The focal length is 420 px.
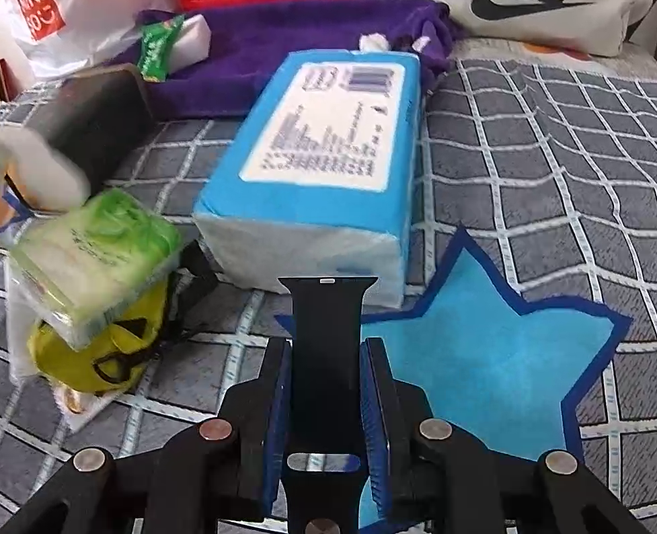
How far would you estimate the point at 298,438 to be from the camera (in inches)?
4.16

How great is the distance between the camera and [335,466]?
0.336ft

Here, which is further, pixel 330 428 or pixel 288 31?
pixel 288 31

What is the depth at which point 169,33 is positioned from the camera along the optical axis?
36.4 cm

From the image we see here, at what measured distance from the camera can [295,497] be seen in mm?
94

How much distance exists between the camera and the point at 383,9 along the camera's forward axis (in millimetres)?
389

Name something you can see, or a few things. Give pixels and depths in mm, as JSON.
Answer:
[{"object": "bed", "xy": [653, 258], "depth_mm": 188}]

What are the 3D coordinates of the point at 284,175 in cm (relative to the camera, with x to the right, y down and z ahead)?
(-1.9, -3.9, 17.3)

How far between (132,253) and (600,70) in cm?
45.7

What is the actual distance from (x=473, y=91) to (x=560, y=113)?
76mm

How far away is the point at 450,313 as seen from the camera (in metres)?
0.186

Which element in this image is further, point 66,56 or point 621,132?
point 66,56

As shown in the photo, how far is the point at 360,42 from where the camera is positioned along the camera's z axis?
0.378 metres

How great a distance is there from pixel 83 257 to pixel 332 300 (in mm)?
116

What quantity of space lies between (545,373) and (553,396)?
0.036 feet

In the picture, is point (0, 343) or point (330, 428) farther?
point (0, 343)

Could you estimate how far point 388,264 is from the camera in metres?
0.168

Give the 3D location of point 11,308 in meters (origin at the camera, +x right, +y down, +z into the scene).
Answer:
(-0.200, 0.029, 0.206)
